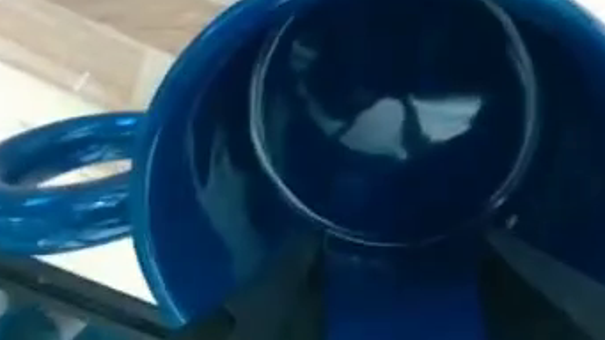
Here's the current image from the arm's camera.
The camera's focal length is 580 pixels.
Query: Copying the photo's arrangement of the periwinkle-blue cup @ <405, 105> and the handle @ <22, 218> onto a shelf, which side would the periwinkle-blue cup @ <405, 105> occupy, right or left?
Result: Right
Query: With scissors working up from the picture's bottom, which of the handle @ <22, 218> or the periwinkle-blue cup @ <405, 105> do they reach first?
Result: The handle
Query: To close the gap between the handle @ <22, 218> and the periwinkle-blue cup @ <405, 105> by moving only the periwinkle-blue cup @ <405, 105>, which way should the arm slide it in the image, right or left?
Result: Left
Query: If your eyes travel down the frame, which of the handle @ <22, 218> or the periwinkle-blue cup @ <405, 105> is the final one they meet?
Result: The handle
